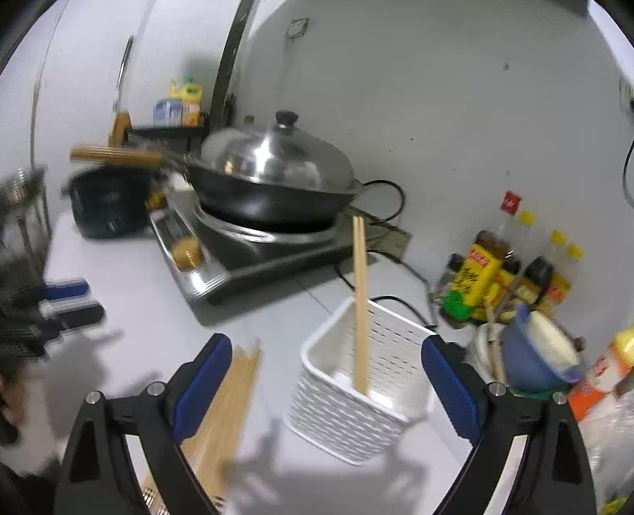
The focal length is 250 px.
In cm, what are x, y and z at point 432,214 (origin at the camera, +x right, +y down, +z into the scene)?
(25.7, -9.8, 51.6)

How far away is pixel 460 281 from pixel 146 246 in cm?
59.2

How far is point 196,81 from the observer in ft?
2.650

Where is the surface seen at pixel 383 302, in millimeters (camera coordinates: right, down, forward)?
(118, 80, 437)

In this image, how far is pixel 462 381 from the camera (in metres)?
0.069

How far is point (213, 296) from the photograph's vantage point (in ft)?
1.063

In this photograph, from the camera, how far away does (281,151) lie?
1.113ft

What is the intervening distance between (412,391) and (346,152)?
23.09 inches

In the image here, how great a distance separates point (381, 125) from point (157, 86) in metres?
0.913

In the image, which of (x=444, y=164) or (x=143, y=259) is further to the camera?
(x=444, y=164)

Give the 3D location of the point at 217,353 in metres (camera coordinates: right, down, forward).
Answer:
(-0.040, 0.038, 0.091)

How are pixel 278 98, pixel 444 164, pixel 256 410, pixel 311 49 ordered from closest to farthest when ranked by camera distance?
pixel 256 410, pixel 444 164, pixel 311 49, pixel 278 98

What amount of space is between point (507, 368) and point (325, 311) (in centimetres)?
29.9

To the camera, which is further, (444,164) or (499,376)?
(444,164)

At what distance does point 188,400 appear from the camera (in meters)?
0.064

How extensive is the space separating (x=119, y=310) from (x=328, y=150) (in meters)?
0.405

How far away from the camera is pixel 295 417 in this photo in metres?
0.194

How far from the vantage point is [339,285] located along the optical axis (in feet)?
1.496

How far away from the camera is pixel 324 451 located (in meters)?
0.192

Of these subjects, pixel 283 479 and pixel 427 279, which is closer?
pixel 283 479

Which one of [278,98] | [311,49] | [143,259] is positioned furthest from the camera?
[278,98]

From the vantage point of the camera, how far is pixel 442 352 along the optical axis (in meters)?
0.087

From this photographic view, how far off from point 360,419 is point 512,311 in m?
0.391
